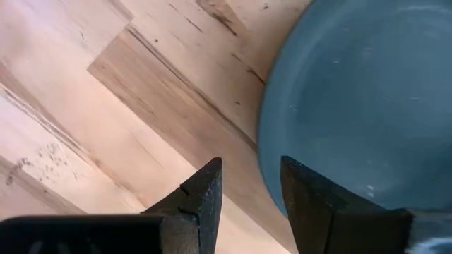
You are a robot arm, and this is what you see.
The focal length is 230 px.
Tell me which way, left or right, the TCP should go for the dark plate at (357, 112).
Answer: Right
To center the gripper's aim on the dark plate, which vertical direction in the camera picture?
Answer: Up
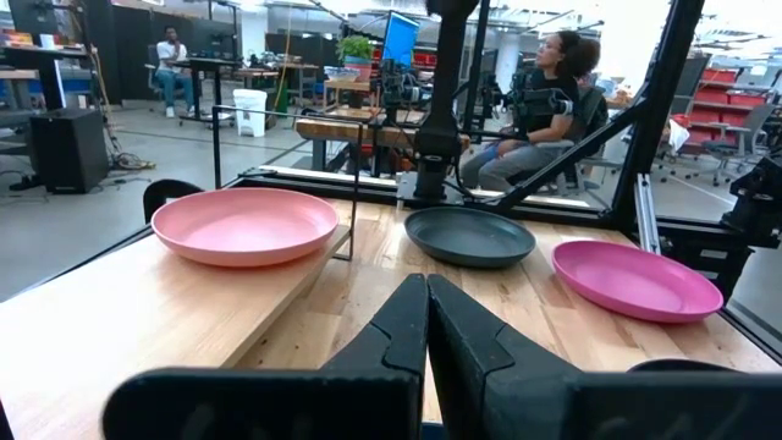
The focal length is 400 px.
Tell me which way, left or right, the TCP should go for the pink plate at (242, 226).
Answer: Left
